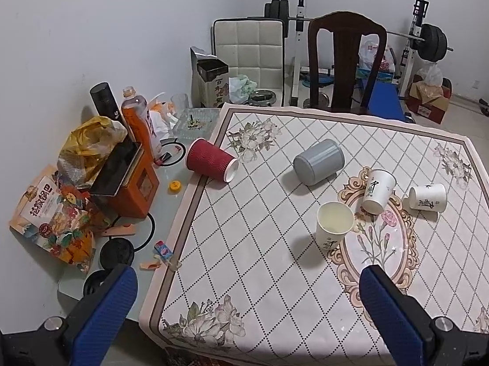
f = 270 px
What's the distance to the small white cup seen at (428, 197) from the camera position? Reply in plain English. Looking through the camera, the small white cup seen at (428, 197) is about 53.2 centimeters away.
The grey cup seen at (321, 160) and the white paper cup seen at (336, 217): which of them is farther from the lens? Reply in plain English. Out of the grey cup seen at (321, 160) and the white paper cup seen at (336, 217), the one further from the camera is the grey cup.
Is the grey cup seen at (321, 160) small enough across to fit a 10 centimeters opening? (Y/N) Y
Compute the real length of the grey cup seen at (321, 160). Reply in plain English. Measured end to end, the grey cup seen at (321, 160) is approximately 12.4 centimeters.
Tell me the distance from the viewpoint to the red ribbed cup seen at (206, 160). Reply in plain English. The image puts the red ribbed cup seen at (206, 160) at a depth of 62.8 centimeters.
